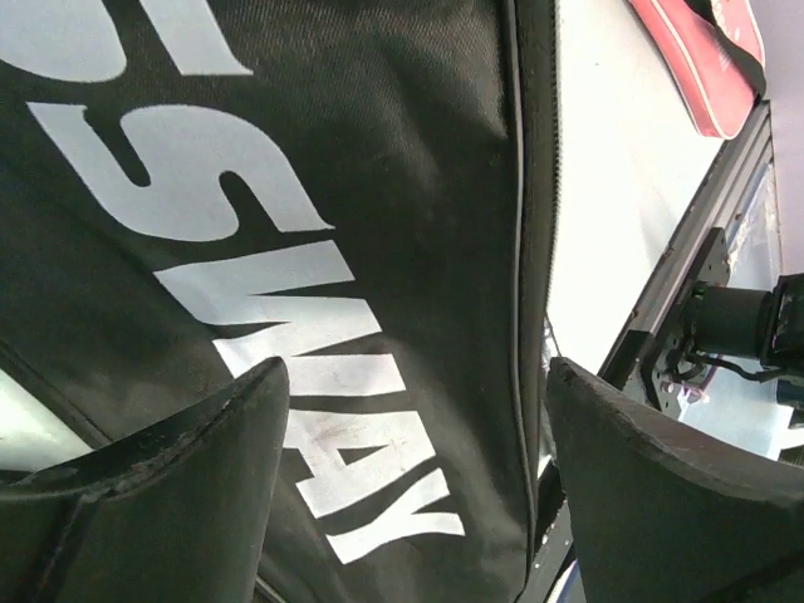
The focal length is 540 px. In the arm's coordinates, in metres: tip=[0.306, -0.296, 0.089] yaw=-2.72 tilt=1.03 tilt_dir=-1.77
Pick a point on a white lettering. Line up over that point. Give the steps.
White lettering: at (367, 537)
Spot straight below the gripper: (270, 333)
Gap right in the image ~ 0.028 m
Gap up in the image ~ -0.085 m
Image right, in the arm's axes = (cos(yaw), sin(yaw)) = (cos(-2.72), sin(-2.72)) = (-0.912, -0.409)
Image up, in the arm's axes = (-sin(yaw), cos(yaw)) = (0.409, -0.912)
Move = gap right * image right + gap up * image up = 0.028 * (-0.912, -0.409) + (-0.085) * (0.409, -0.912) = (-0.060, 0.066) m
New position = tip + move = (0.306, -0.296) + (-0.060, 0.066) = (0.246, -0.230) m
Distance to move = sqrt((-0.060)**2 + 0.066**2) = 0.089 m
Lined up before the move (within 0.02 m)? 0.089 >= 0.02, so no
